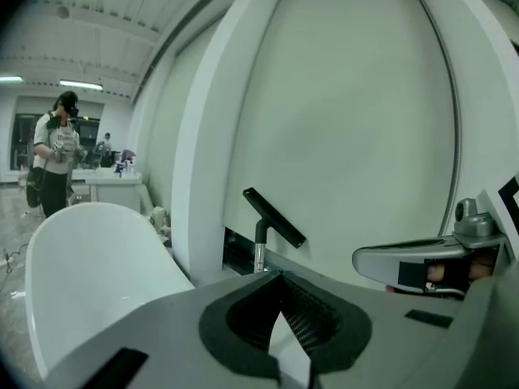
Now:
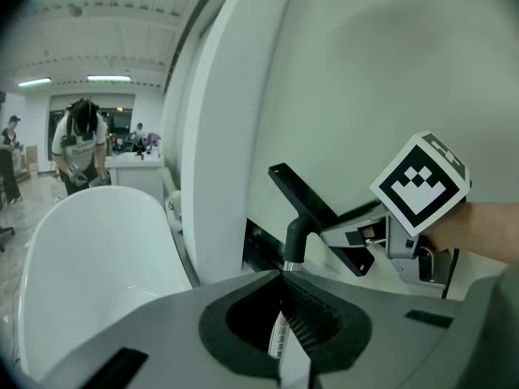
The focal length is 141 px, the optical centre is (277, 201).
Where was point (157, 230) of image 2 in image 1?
[148, 241]
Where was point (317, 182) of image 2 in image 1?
[272, 197]
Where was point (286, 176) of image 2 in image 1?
[255, 197]
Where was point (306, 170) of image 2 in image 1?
[265, 190]
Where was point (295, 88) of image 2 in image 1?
[258, 136]
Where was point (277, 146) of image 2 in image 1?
[248, 171]
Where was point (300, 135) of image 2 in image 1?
[261, 168]
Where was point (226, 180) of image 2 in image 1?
[212, 197]
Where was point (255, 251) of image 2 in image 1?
[233, 253]
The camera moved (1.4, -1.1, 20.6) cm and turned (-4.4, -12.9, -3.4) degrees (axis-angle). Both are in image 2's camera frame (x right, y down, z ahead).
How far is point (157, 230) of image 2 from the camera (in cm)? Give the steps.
In image 1: (148, 241)
Lens distortion: too large to triangulate
Depth by eye ~ 55.5 cm
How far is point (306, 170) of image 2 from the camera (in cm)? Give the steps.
In image 1: (265, 190)
Lens distortion: small
Without the rotation = (265, 190) rotated by (4.4, 12.9, 3.4) degrees = (298, 179)
Shift in y = 179 - 170 = 9 px, too small to triangulate
Depth by eye ~ 30.3 cm
